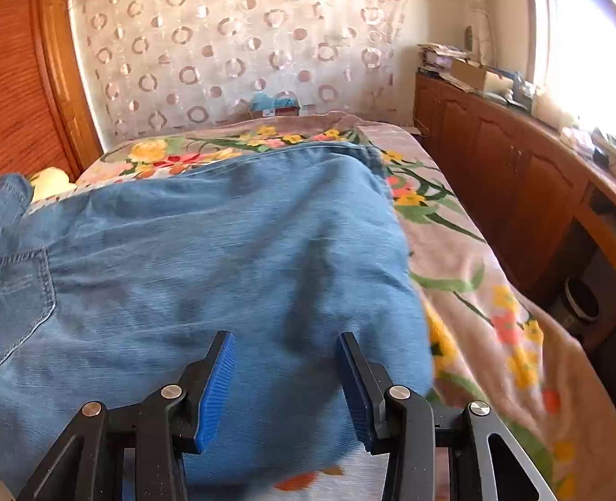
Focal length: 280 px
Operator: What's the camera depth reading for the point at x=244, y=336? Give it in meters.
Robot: About 0.127 m.
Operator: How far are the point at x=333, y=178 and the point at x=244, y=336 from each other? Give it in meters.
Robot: It comes to 0.142 m.
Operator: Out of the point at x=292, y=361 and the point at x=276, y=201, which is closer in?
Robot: The nearer one is the point at x=292, y=361.
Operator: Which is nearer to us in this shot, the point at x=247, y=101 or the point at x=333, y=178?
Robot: The point at x=333, y=178 is closer to the camera.
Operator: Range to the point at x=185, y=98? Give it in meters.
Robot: The camera is 1.609 m from the point at x=185, y=98.
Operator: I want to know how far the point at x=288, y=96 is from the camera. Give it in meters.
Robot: It's roughly 1.695 m from the lens.
